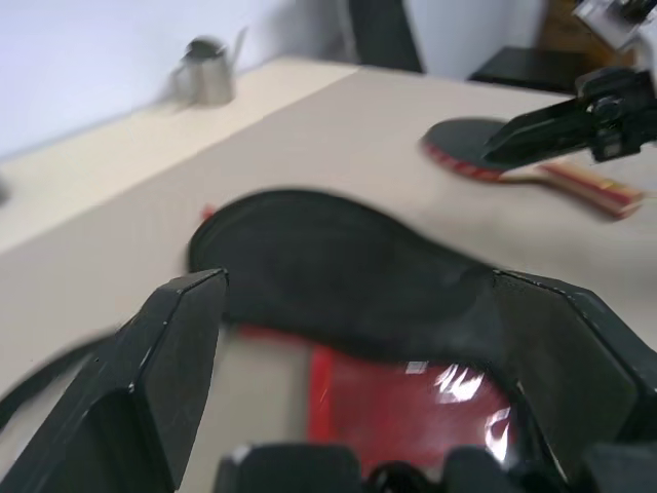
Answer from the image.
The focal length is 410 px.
The camera is separated from the spot at (331, 297) by 31.6 cm.
The camera is separated from the spot at (131, 447) by 6.2 cm.
The camera is separated from the spot at (542, 297) by 8.3 cm.
The camera is separated from the spot at (595, 33) by 24.6 cm.
The camera is separated from the spot at (93, 468) by 5.6 cm.
